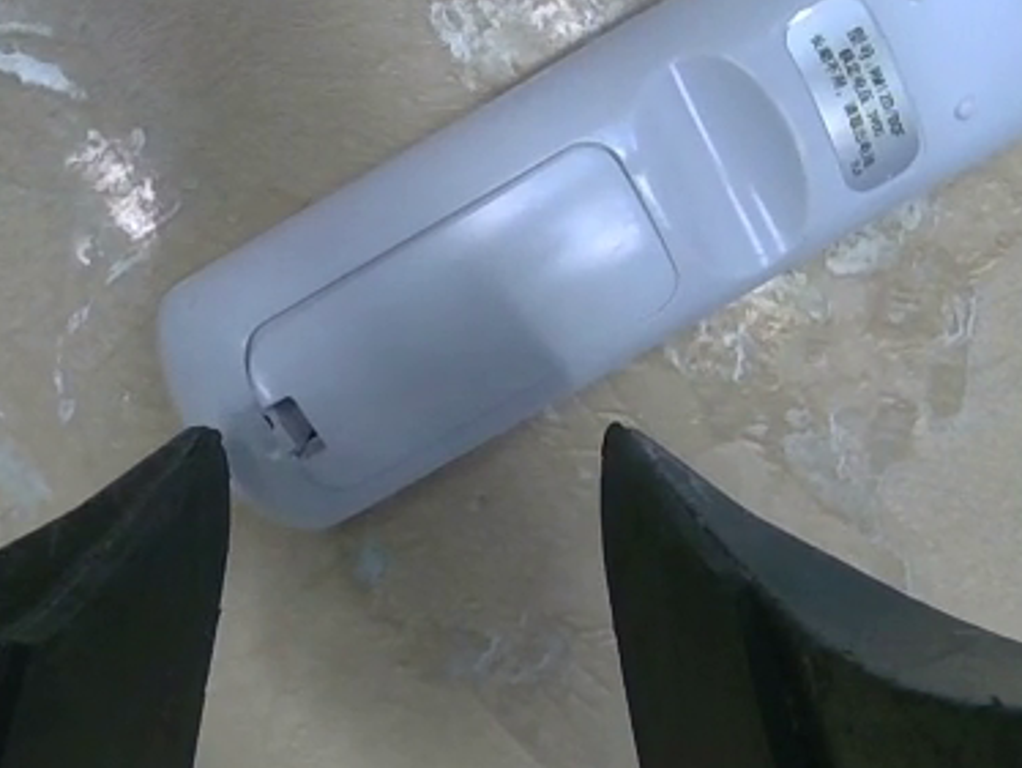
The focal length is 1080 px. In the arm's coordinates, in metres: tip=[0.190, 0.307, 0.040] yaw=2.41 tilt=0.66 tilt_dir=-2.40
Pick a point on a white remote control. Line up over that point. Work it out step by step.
White remote control: at (853, 64)
Going straight down, the gripper lands at: (410, 432)
Gap right in the image ≈ 0.062 m
Gap up in the image ≈ 0.053 m
Image right, in the arm's axes = (cos(yaw), sin(yaw)) = (cos(2.41), sin(2.41)) = (-0.744, 0.668)
Image up, in the arm's axes = (-sin(yaw), cos(yaw)) = (-0.668, -0.744)
Move = gap right × image right + gap up × image up = 0.062 × (-0.744, 0.668) + 0.053 × (-0.668, -0.744) = (-0.082, 0.002) m
Target = tip + move = (0.190, 0.307) + (-0.082, 0.002) = (0.108, 0.309) m
Length of the move = √((-0.082)² + 0.002²) = 0.082 m
Lined up before moving (within 0.02 m)? 0.082 ≥ 0.02, so no
